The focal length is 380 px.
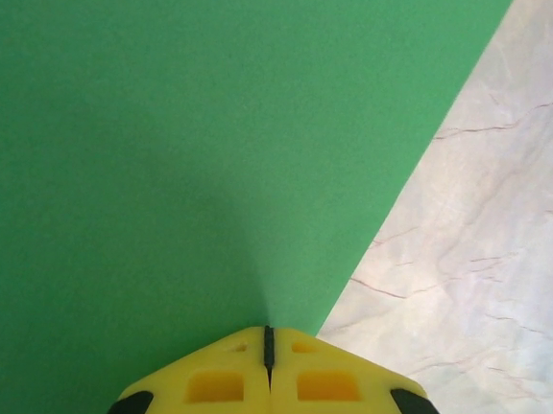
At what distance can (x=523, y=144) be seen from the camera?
140mm

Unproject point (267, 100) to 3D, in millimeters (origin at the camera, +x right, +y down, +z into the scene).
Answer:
(-2, -23, 82)

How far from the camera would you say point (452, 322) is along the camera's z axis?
0.470ft

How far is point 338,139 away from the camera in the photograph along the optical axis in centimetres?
9.6

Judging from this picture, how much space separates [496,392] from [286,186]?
0.548 feet

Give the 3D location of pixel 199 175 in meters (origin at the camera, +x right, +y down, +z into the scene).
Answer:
(-0.016, -0.007, 0.078)

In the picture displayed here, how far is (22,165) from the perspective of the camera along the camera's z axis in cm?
6.5

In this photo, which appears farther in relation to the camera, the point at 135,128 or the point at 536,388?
the point at 536,388

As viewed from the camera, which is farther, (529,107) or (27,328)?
(529,107)

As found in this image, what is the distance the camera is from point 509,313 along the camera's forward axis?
168mm

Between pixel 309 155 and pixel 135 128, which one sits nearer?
pixel 135 128

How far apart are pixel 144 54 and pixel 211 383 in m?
0.063

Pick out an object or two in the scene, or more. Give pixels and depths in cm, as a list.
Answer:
- green sheet (204, 149): 7.7 cm

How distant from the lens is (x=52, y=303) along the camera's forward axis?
73mm

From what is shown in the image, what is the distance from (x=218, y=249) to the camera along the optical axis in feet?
0.280

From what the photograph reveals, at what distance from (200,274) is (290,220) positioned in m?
0.025

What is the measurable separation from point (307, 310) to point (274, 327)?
0.035 ft

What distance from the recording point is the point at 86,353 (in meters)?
0.079
